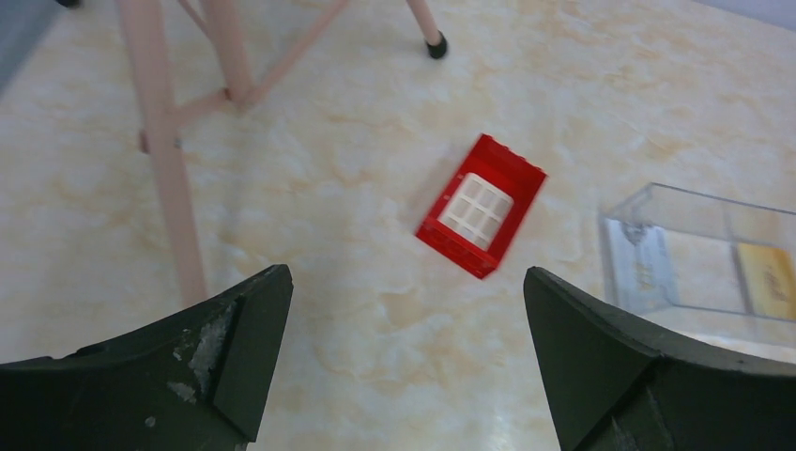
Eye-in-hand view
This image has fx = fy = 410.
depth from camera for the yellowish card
37.3 centimeters
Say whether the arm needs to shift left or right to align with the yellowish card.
Right
